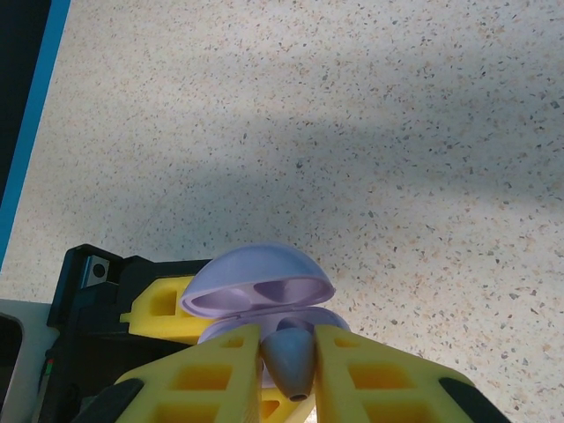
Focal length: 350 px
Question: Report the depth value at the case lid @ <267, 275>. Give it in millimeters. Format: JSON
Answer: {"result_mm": 94}

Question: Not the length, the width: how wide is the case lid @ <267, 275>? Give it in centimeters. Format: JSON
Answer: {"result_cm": 2.0}

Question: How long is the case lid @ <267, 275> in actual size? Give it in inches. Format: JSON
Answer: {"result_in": 1.6}

